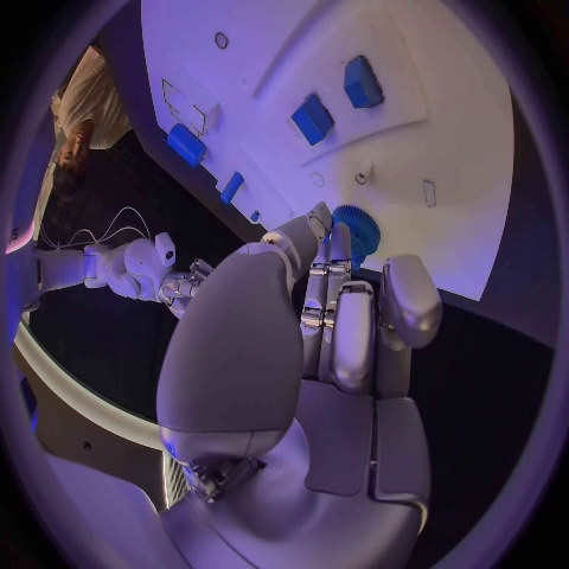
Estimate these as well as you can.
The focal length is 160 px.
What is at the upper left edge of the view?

A person in a light shirt

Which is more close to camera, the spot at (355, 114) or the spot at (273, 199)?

the spot at (355, 114)

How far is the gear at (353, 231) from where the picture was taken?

6.0 inches

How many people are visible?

One

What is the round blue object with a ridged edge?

A gear

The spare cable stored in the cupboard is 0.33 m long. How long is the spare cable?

The spare cable is 0.33 m long.

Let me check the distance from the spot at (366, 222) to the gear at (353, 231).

0.6 inches

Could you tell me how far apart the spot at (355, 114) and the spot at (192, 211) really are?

30.7 inches

